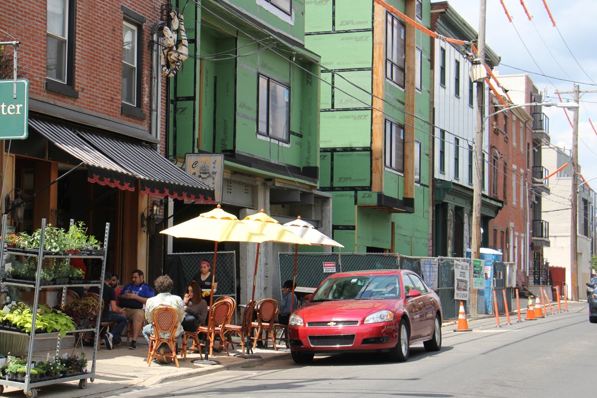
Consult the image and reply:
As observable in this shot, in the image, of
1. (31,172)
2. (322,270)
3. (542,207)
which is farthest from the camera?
(542,207)

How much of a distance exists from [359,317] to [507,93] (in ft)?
128

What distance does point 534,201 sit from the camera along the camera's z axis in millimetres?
54462

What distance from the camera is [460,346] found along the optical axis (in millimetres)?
16184

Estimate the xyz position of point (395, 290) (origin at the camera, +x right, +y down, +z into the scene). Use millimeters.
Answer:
(1652, 1574, 13891)

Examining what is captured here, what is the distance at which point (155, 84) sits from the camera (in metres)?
16.5

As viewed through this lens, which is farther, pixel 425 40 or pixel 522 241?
pixel 522 241

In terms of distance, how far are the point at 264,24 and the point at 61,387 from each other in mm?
12374

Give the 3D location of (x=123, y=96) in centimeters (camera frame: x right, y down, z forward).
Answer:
(-347, -202, 1595)

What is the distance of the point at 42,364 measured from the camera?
943cm

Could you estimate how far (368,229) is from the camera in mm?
26756

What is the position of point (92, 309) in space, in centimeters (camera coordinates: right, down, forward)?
(-264, 142, 1033)

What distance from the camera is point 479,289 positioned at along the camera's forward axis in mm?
27957

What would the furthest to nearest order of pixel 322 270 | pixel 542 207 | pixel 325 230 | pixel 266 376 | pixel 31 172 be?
1. pixel 542 207
2. pixel 325 230
3. pixel 322 270
4. pixel 31 172
5. pixel 266 376

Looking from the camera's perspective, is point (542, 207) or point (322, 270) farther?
point (542, 207)

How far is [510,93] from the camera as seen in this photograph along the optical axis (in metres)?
53.0

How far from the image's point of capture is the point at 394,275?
1424 cm

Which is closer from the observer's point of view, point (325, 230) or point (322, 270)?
point (322, 270)

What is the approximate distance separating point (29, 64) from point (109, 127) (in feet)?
6.27

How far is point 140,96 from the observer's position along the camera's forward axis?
16211 mm

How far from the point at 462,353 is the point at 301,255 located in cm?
572

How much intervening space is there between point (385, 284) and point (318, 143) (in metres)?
9.10

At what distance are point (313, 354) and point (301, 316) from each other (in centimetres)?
68
